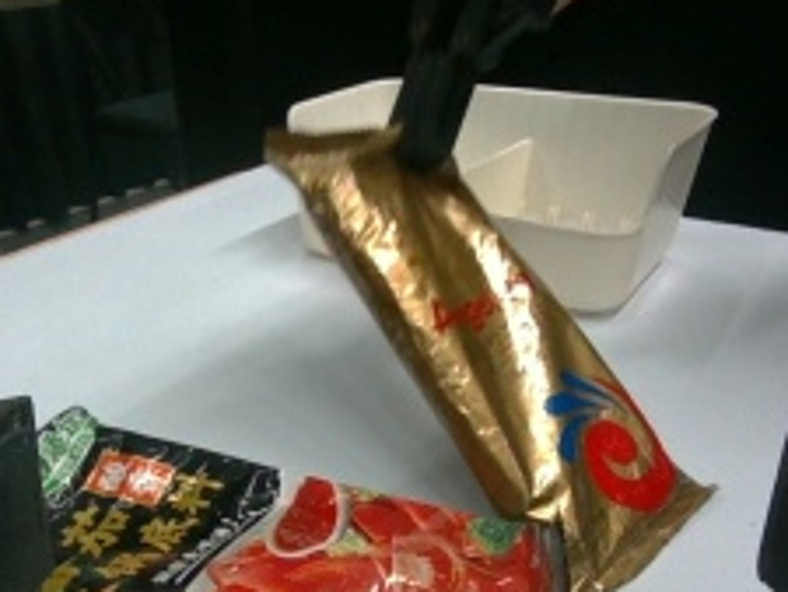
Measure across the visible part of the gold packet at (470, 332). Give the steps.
True size ~ 19.8 cm
Endpoints: (310, 133), (651, 557)
Apparent size = sqrt((651 - 310)**2 + (557 - 133)**2) = 544 px
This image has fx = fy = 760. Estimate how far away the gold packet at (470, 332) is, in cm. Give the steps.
Depth = focal length * true size / apparent size = 760 * 19.8 / 544 = 27.7 cm
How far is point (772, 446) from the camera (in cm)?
32.2
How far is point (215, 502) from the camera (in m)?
0.265
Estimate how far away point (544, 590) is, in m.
0.212
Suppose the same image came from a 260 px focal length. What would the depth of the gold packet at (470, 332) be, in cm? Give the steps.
Depth = focal length * true size / apparent size = 260 * 19.8 / 544 = 9.5 cm
